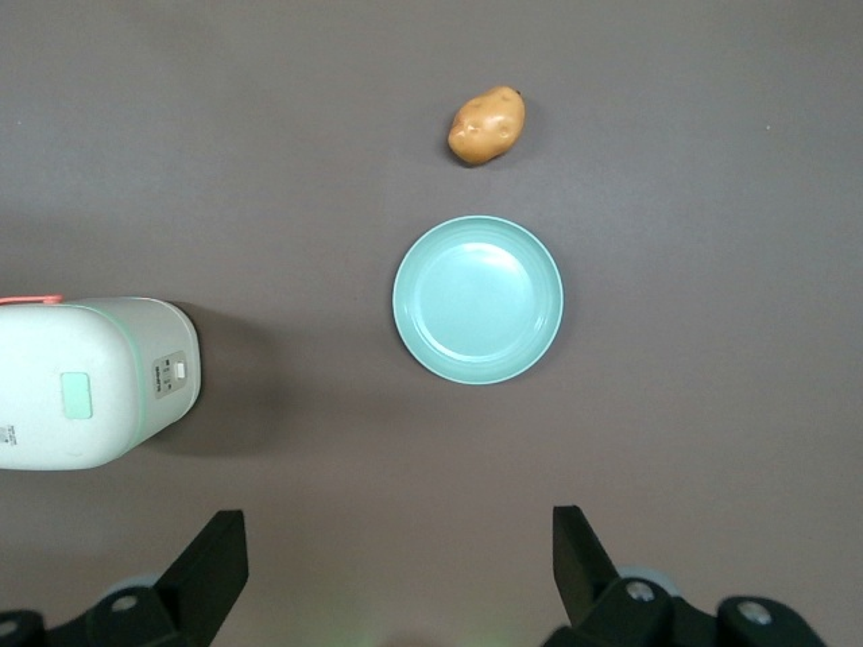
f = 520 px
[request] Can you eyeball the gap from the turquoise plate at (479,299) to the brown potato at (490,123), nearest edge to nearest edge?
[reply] 6 centimeters.
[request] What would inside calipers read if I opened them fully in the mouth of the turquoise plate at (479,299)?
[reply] 18 centimeters.
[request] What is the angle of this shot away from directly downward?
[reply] 8 degrees.
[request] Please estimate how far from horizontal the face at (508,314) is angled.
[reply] 1 degree.
